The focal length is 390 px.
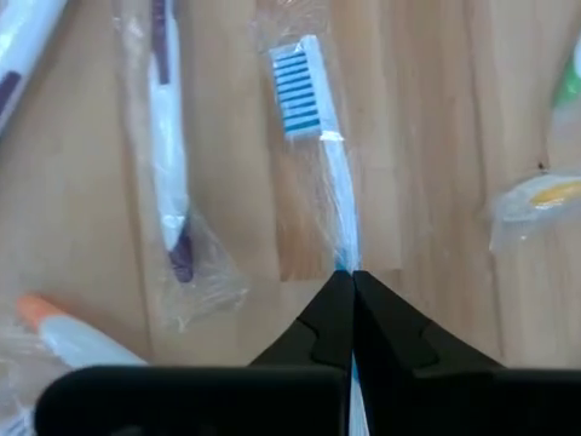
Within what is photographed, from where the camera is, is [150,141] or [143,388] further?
[150,141]

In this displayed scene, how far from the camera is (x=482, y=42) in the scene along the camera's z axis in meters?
0.139

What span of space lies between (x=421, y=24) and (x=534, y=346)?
0.124 m

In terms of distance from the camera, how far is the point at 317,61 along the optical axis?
13.3cm

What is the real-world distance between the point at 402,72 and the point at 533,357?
0.114 metres

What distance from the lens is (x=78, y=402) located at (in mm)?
37

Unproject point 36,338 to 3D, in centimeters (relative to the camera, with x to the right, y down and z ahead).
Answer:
(-7.8, 3.7, 12.5)

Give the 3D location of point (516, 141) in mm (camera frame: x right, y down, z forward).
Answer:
(83, -28, 139)

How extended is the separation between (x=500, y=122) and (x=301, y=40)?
0.253ft

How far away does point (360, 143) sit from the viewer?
0.135m

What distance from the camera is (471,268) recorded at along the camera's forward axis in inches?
5.36

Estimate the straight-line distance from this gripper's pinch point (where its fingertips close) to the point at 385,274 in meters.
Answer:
0.030

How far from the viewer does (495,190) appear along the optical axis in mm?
138

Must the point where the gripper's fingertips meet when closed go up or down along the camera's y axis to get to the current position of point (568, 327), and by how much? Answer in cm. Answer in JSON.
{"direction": "down", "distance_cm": 2.2}

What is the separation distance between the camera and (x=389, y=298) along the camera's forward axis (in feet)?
0.276

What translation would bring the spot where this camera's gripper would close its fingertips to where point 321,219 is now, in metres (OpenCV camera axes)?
(-0.007, -0.018, 0.025)

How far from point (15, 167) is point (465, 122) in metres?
0.150

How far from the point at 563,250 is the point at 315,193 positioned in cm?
9.5

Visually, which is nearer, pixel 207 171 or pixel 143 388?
pixel 143 388

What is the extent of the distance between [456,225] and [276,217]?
64 mm

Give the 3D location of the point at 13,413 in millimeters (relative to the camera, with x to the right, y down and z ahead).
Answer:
(-84, 60, 124)

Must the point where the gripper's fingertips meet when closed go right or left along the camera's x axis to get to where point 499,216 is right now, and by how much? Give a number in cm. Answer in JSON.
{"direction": "right", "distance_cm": 5.8}

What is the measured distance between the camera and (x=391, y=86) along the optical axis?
0.447 ft

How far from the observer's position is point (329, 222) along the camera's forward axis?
0.437ft
